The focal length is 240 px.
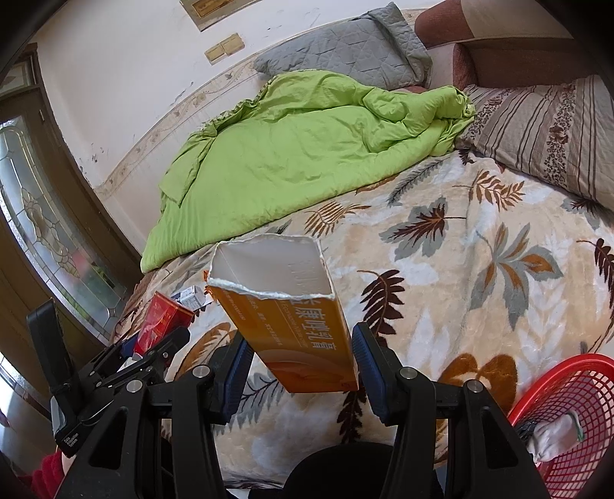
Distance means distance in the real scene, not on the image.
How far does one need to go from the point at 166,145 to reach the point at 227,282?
1187 millimetres

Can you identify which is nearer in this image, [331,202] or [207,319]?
[207,319]

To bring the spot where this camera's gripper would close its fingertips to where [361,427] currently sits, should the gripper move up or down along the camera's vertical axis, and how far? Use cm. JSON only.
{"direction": "down", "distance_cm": 11.9}

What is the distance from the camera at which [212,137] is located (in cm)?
73.0

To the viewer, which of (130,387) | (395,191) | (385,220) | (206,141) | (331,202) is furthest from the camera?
(206,141)

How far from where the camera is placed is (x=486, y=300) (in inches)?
7.76

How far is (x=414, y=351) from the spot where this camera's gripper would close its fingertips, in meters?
0.144

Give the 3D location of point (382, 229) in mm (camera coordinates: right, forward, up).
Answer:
(139, 394, 63)

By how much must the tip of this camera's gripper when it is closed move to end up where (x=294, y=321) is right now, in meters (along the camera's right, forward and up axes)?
(-0.004, -0.040, 0.015)

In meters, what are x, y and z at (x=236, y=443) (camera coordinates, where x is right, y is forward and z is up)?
(-0.078, 0.214, -0.211)

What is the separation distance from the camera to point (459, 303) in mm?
216

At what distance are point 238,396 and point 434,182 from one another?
1.674ft

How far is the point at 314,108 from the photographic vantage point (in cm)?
66.1

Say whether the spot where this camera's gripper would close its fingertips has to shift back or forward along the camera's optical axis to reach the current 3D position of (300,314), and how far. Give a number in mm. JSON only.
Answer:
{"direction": "back", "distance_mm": 43}

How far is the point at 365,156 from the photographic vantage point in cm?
60.4

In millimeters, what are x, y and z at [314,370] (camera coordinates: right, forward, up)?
(6, 117, -56)

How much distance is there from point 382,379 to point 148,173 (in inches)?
52.43

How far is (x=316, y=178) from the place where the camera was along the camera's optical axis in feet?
2.017

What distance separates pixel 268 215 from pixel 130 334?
0.543 m

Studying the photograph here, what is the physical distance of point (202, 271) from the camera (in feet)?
1.861

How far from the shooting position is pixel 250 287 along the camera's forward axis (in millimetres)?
85

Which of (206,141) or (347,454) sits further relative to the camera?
(206,141)

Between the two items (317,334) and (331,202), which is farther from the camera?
(331,202)

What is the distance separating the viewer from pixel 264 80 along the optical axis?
29.59 inches

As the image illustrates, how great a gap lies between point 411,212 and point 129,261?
1388mm

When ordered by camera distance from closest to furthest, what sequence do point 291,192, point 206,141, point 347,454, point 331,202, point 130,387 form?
point 130,387 < point 347,454 < point 331,202 < point 291,192 < point 206,141

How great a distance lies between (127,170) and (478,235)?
1.463 meters
